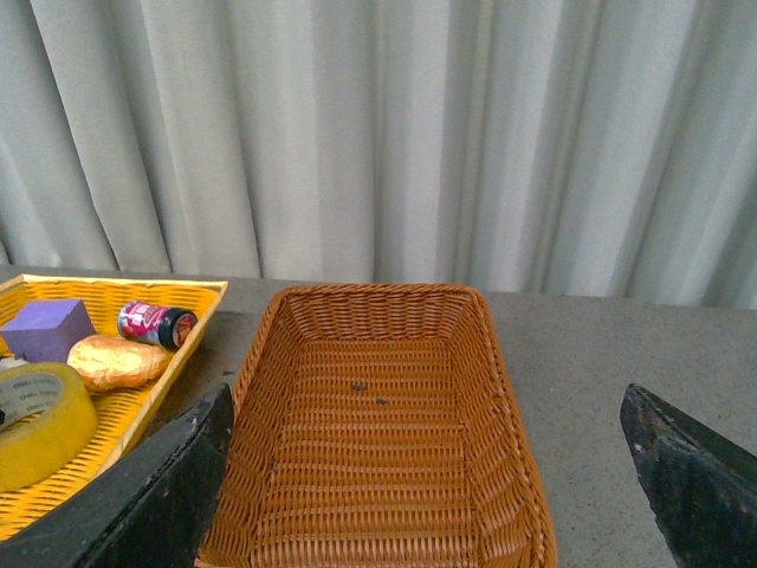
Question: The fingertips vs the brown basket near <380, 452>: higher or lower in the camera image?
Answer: Higher

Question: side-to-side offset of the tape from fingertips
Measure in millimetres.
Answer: left by 293

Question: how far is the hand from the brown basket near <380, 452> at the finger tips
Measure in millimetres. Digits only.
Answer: 337

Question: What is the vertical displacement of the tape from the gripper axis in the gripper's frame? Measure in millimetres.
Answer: down by 238

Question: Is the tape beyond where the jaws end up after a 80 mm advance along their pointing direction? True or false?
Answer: True

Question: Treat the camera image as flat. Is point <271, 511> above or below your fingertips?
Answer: Below

